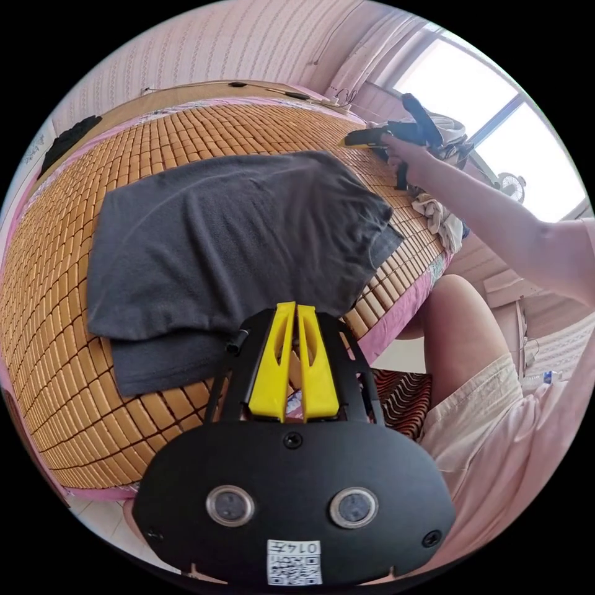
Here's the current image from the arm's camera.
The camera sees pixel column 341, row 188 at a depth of 0.297 m.
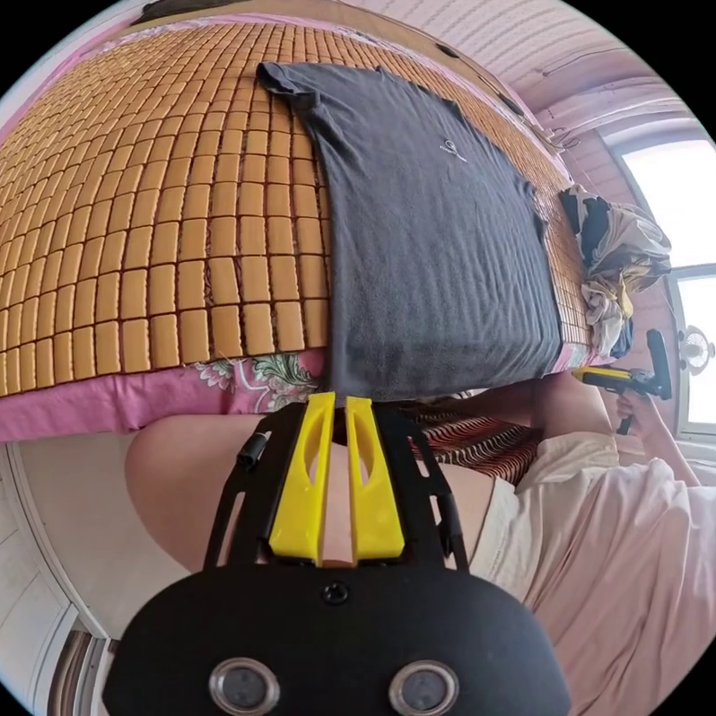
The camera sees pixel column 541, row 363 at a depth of 0.396 m.
